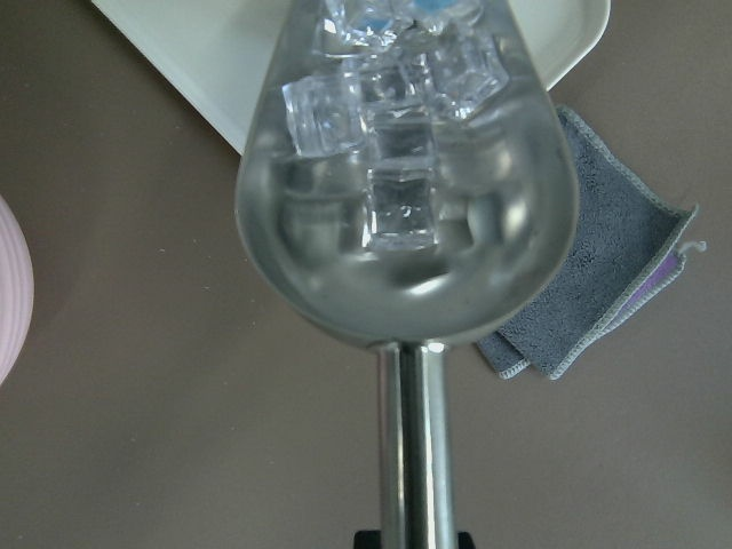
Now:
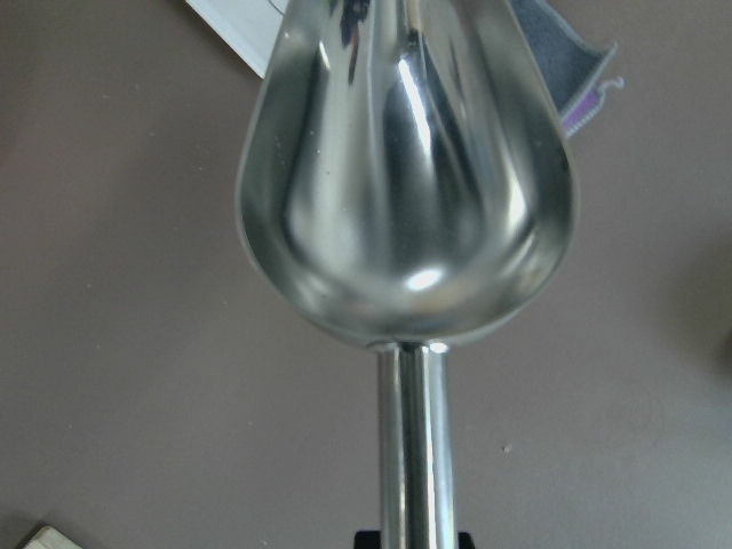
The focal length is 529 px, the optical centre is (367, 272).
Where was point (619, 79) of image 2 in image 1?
[701, 242]
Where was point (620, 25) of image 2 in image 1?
[701, 185]
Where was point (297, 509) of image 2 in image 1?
out of view
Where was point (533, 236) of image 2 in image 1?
moved
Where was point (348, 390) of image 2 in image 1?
out of view
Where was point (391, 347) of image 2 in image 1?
on the gripper
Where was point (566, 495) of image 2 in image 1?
out of view
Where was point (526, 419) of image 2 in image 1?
out of view
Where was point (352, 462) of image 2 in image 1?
out of view
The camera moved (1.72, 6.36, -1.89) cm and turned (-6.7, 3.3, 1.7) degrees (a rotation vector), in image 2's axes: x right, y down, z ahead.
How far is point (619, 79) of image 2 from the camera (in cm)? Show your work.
In image 1: (701, 242)
Lens distortion: small
Without the rotation = (701, 242) rotated by (6.7, -3.3, -1.7) degrees = (662, 172)
Disparity in y = 172 - 79 = 93 px
Pixels from centre = 172 - 272 = -100 px
Depth = (focal length * move down - pixels from centre * move ahead) / disparity = (529 * 6.36 - (-100) * (-1.89)) / 93 = (3364.44 - 189) / 93 = 3175.44 / 93 = 34.1 cm
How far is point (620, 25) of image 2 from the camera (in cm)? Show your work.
In image 1: (701, 185)
Lens distortion: small
Without the rotation = (701, 185) rotated by (6.7, -3.3, -1.7) degrees = (665, 115)
Disparity in y = 115 - 25 = 90 px
Pixels from centre = 115 - 272 = -157 px
Depth = (focal length * move down - pixels from centre * move ahead) / disparity = (529 * 6.36 - (-157) * (-1.89)) / 90 = (3364.44 - 296.73) / 90 = 3067.71 / 90 = 34.1 cm
